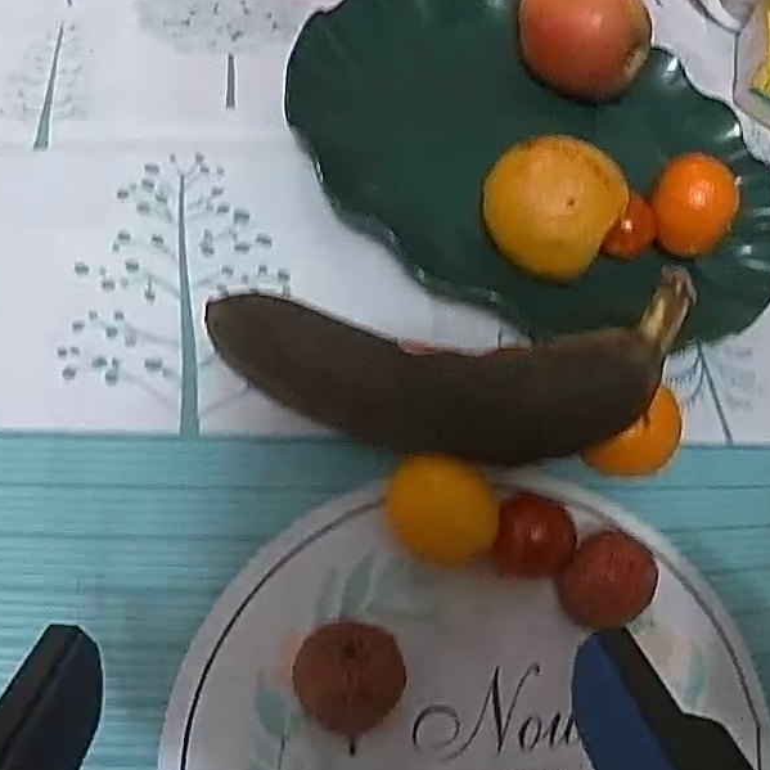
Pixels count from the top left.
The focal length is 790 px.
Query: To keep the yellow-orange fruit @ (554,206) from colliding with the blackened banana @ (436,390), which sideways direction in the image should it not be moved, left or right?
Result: left
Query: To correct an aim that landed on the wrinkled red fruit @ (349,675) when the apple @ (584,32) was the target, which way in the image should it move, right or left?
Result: right
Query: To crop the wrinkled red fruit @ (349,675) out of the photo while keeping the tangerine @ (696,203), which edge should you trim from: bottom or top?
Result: bottom
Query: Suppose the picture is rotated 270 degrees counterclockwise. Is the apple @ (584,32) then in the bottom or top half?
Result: bottom
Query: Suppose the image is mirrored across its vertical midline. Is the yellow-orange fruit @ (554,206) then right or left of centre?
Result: left
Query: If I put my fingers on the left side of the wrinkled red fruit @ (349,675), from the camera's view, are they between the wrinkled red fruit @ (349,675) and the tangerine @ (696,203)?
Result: no
